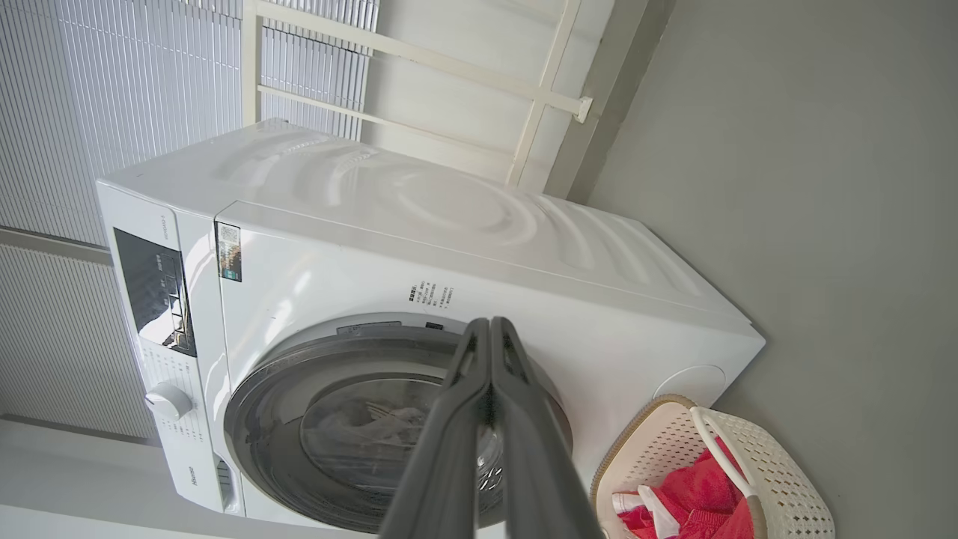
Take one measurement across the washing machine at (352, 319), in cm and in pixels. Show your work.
Actual size ≈ 92.4 cm
Opposite edges: (139, 367), (668, 248)
Apparent size = √((668 − 139)² + (367 − 248)²) = 542 px
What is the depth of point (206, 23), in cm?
113.0
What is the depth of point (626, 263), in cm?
61.6
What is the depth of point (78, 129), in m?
1.25
